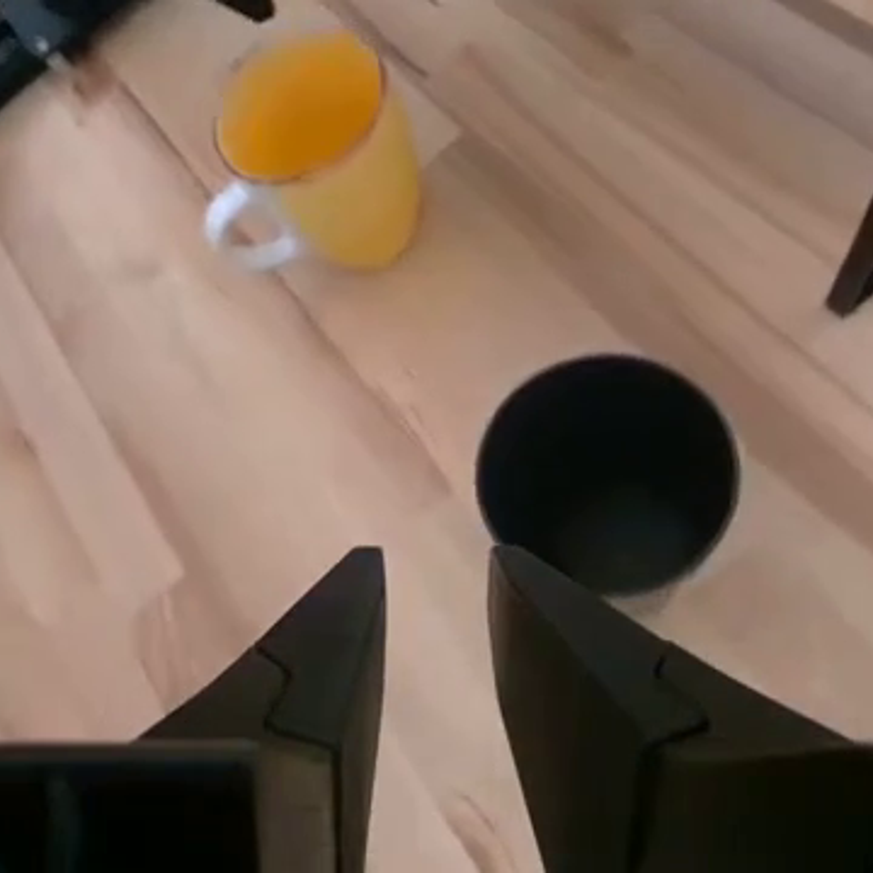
Prompt: If a caption for this image read 'the handle is on the right, the black cup is on the left', would the caption contain an error? Return JSON.
Response: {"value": "yes"}

Prompt: If the black cup gets towed away from the middle of the image, which side goes last, left or right? Return JSON.
Response: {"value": "left"}

Prompt: Should a rope on the handle be pulled leftwards to centre it in the frame? Return JSON.
Response: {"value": "no"}

